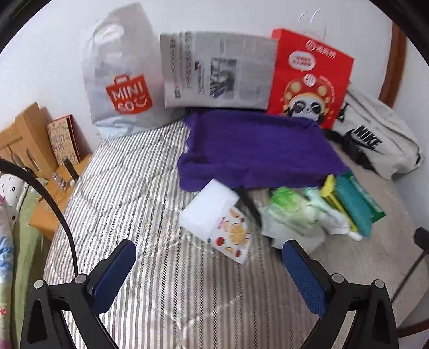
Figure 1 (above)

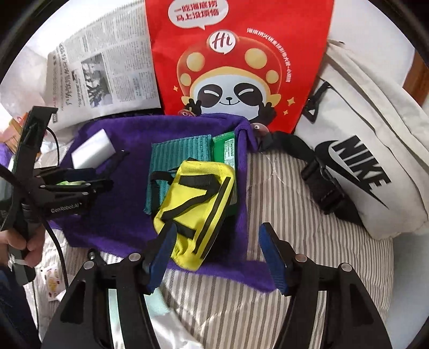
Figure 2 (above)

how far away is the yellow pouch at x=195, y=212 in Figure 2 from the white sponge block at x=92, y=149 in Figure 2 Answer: That's roughly 21.6 cm.
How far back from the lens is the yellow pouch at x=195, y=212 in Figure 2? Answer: Roughly 15.1 cm from the viewpoint.
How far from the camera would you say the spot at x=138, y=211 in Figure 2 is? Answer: I'd say 19.7 cm.
